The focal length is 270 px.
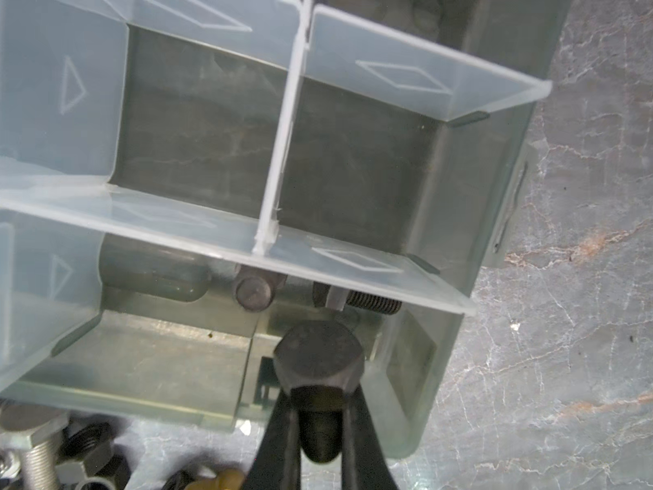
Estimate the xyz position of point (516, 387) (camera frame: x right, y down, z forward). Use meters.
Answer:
(0.115, 0.081, 0.175)

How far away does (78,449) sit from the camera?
13.6 cm

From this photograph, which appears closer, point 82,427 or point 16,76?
point 16,76

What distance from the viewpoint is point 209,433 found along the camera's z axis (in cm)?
15.8

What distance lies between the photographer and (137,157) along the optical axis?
120 mm

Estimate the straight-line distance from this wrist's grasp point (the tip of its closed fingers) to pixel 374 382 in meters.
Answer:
0.058

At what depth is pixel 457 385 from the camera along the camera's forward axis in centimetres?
17.0

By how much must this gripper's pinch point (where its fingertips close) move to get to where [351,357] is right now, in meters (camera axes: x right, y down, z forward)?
(0.011, -0.015, -0.008)

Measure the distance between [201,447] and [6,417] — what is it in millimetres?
89

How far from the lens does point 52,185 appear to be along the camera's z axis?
88mm

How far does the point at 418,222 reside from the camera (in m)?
0.139

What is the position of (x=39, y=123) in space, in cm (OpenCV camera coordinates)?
(-8.6, -3.4, 7.9)

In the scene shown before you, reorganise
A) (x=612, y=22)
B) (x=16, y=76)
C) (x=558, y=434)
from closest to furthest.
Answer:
1. (x=16, y=76)
2. (x=612, y=22)
3. (x=558, y=434)

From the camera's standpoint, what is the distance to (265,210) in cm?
7.8

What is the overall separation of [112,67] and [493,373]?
237mm

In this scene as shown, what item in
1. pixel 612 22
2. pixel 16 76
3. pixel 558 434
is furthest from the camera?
pixel 558 434

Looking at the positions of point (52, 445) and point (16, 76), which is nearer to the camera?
point (16, 76)

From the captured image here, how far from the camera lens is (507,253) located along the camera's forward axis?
15.5cm

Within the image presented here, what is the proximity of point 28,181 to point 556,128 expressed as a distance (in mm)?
219

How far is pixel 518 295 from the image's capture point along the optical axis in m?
0.161

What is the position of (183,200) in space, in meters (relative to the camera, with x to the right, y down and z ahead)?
(-0.067, -0.020, 0.127)

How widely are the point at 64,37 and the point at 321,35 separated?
7.8cm

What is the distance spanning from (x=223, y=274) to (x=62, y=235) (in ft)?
0.202

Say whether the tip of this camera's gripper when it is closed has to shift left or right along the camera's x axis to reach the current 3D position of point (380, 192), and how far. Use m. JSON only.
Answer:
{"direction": "right", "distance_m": 0.030}

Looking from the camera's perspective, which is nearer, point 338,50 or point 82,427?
point 338,50

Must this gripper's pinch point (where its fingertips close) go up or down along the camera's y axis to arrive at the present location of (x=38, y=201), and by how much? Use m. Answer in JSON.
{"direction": "up", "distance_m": 0.059}
